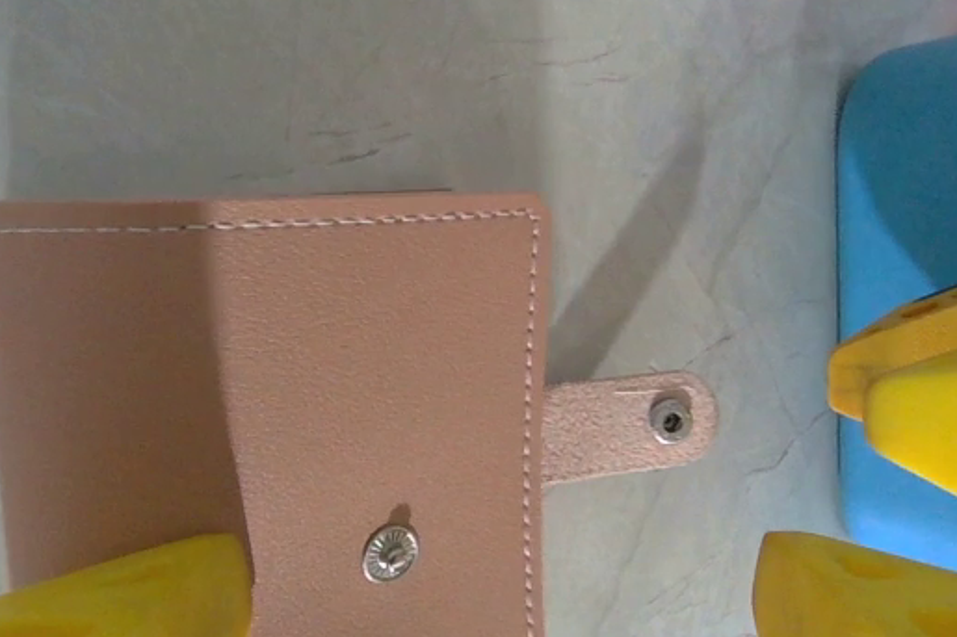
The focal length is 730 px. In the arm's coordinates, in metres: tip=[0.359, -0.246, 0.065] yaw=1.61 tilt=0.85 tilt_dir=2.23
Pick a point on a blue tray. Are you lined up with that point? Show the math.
Blue tray: pixel (905, 127)
Where the gripper would land if it went straight down: (403, 535)
Gap right in the image: about 0.181 m
Gap up in the image: about 0.086 m
Image right, in the arm's axes = (cos(yaw), sin(yaw)) = (cos(1.61), sin(1.61)) = (-0.039, 0.999)
Image up, in the arm's axes = (-sin(yaw), cos(yaw)) = (-0.999, -0.039)
Move = gap right * image right + gap up * image up = 0.181 * (-0.039, 0.999) + 0.086 * (-0.999, -0.039) = (-0.093, 0.177) m
Goal = tip + move = (0.359, -0.246) + (-0.093, 0.177) = (0.266, -0.069) m
Distance to move = sqrt((-0.093)^2 + 0.177^2) = 0.200 m
Lined up (within 0.02 m)? 0.200 >= 0.02, so no
